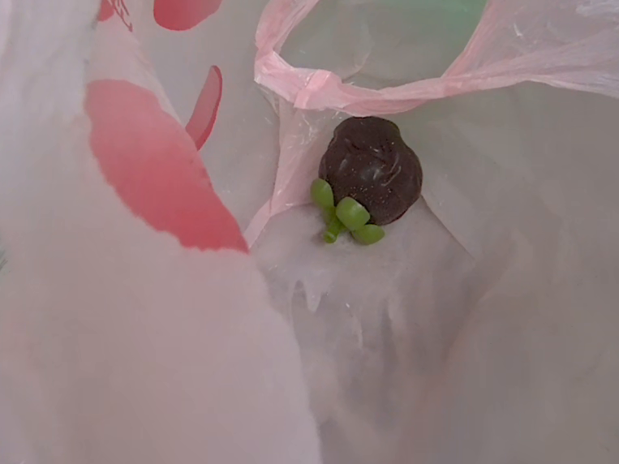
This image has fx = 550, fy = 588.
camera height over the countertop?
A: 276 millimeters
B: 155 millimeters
A
